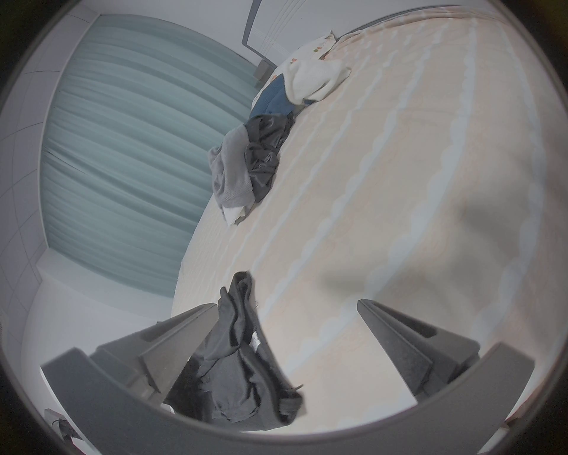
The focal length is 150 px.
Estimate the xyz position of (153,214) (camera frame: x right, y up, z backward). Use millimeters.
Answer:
(-1450, 149, -1385)

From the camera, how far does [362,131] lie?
0.527 ft

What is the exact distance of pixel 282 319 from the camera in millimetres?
156

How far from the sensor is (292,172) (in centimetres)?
26.0

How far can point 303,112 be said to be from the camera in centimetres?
33.6

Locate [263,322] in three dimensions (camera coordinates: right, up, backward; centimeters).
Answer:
(-2.6, -12.1, -17.8)

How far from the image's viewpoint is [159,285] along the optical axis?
6.229 ft

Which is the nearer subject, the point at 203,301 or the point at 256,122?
the point at 256,122

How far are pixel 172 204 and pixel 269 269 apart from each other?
67.47 inches

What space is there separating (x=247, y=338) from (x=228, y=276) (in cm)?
15.7

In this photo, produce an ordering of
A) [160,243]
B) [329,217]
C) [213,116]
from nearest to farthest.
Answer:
[329,217], [213,116], [160,243]

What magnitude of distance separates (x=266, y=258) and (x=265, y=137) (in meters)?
0.286

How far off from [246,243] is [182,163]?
1465 mm

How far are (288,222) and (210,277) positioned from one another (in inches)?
13.32

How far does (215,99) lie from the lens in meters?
1.045

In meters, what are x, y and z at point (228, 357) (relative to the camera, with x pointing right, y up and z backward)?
(-0.082, -0.193, -0.181)

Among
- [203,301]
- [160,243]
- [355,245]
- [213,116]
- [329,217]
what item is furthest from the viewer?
[160,243]

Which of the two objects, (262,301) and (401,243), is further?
(262,301)

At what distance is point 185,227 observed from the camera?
160.6 centimetres

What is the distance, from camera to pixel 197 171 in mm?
1345

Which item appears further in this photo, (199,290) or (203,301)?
(199,290)

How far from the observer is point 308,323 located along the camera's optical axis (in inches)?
5.12

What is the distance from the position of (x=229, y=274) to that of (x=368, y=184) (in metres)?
0.300
